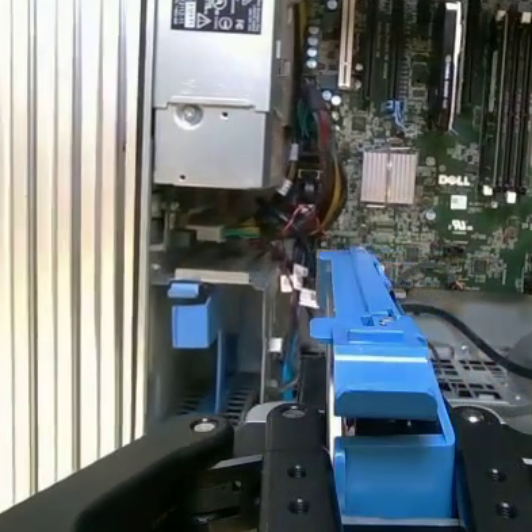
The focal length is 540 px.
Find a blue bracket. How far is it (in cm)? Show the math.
Pixel: (390, 475)
Opposite edges: (334, 393), (434, 377)
Size in the image = √((434 - 334)² + (393 - 377)²) = 101 px
Actual size ≈ 2.0 cm
Depth = focal length · actual size / size in the image = 540 · 2.0 / 101 = 10.7 cm
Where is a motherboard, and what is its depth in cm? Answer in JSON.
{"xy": [504, 83], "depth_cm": 44.2}
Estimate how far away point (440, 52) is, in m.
0.386
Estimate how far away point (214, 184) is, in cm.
31.0
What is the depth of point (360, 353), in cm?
11.2
